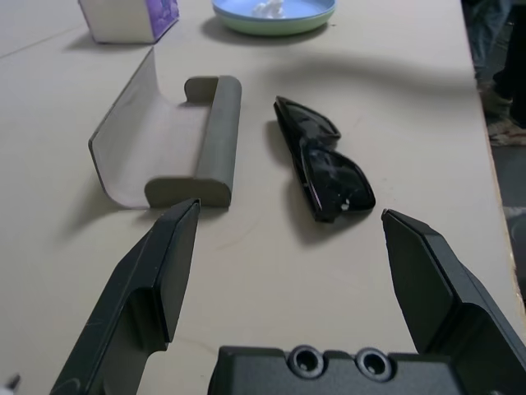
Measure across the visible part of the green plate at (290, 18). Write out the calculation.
Actual size: about 16.2 cm
Opposite edges: (219, 18), (329, 18)
Size in pixels = 329 - 219 = 110 px
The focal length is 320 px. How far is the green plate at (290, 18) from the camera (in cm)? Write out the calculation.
Depth = focal length * actual size / size in pixels = 320 * 16.2 / 110 = 47.1 cm
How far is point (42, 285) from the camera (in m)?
0.19
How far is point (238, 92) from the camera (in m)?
0.31
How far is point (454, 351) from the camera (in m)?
0.08
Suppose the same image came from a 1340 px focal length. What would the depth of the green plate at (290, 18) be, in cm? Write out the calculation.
Depth = focal length * actual size / size in pixels = 1340 * 16.2 / 110 = 197.3 cm
